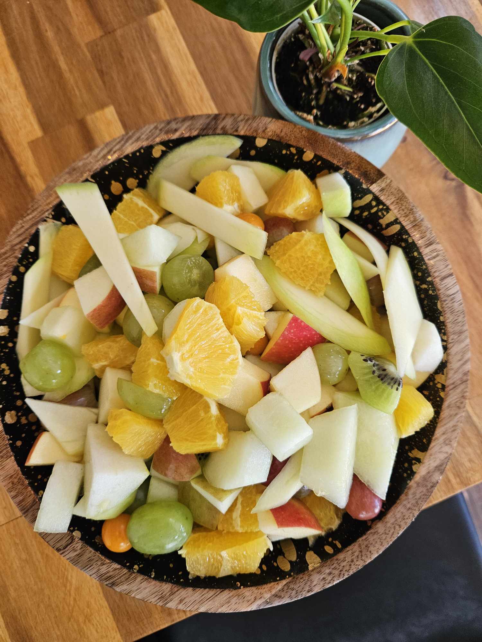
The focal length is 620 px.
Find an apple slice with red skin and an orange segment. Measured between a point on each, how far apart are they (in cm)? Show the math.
Apple slice with red skin: pixel (290, 339), depth ≈ 27.2 cm
Orange segment: pixel (203, 351), depth ≈ 25.5 cm
Gap across the image ≈ 3.8 cm
Depth gap = 27.2 - 25.5 = 1.7 cm
Straight-line distance = √(gap across the image² + depth gap²) = √(3.8² + 1.7²) = 4.2 cm
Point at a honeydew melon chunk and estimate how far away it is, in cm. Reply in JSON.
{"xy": [106, 246], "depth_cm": 27.3}
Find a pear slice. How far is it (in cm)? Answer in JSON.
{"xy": [322, 314], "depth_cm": 27.6}
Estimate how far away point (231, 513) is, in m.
0.27
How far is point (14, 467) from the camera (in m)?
0.27
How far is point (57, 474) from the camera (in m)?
0.27
